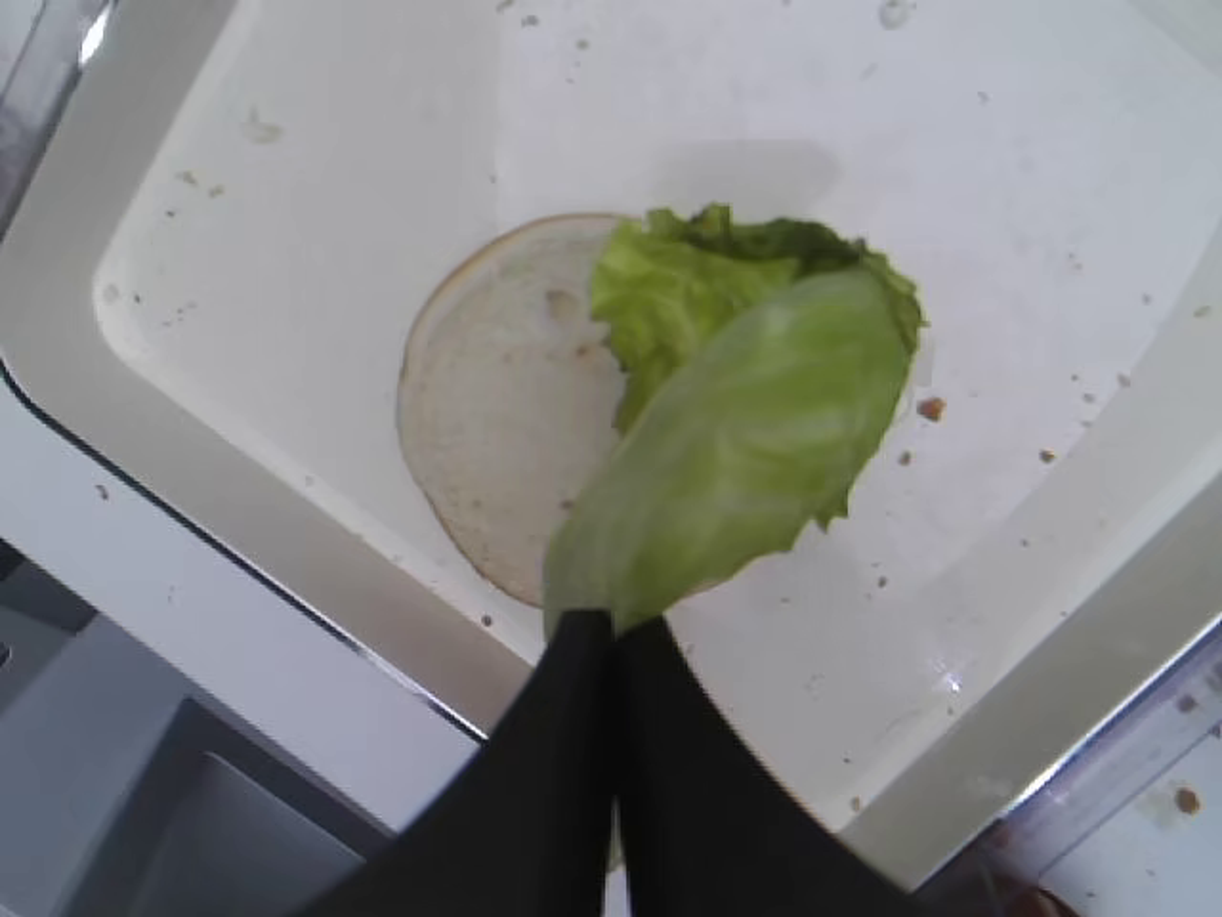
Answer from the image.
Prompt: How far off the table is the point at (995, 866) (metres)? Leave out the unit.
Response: 0.017

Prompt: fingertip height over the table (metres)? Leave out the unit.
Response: 0.108

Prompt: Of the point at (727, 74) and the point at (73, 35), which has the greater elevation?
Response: point at (73, 35)

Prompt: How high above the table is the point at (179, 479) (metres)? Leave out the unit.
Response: 0.019

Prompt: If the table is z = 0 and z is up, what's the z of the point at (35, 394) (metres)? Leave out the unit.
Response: 0.025

